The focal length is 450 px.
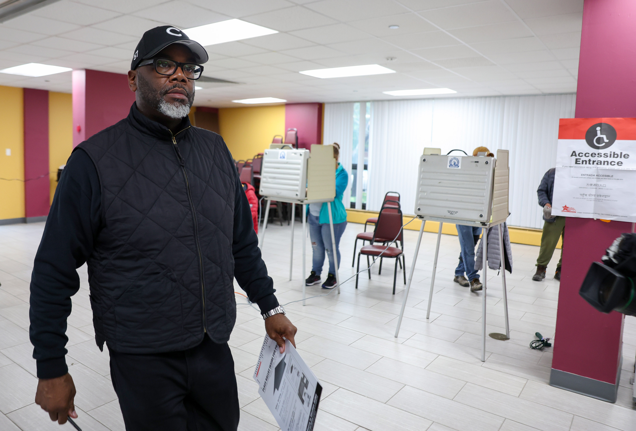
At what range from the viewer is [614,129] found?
2777mm

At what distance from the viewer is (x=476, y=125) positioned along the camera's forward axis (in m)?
9.23

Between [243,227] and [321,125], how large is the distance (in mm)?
10027

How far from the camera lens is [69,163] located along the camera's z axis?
4.05 ft

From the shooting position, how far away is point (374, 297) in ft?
16.5

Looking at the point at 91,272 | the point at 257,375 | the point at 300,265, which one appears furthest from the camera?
the point at 300,265

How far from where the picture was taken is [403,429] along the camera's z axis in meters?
2.51

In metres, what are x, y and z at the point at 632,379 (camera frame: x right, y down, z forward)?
(2.27, 1.19, 3.22)

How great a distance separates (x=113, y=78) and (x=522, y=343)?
7381 millimetres

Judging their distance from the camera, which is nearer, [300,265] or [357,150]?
[300,265]

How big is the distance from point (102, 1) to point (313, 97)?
645cm

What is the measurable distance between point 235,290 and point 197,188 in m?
4.06

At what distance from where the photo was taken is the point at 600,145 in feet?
9.29

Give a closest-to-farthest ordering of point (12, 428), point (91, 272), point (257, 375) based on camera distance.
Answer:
point (91, 272) < point (257, 375) < point (12, 428)

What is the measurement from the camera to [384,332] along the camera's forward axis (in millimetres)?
3973

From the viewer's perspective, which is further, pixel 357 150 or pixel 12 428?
pixel 357 150

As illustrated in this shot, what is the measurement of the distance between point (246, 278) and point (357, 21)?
11.6 feet

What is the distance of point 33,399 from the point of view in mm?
2730

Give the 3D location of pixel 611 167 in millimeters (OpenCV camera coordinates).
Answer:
(1844, -299, 2803)

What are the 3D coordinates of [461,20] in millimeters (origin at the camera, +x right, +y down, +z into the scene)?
(1349, -1840, 4203)

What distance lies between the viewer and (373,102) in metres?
10.6

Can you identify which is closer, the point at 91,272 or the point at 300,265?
the point at 91,272

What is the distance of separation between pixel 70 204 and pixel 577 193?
2.93 meters
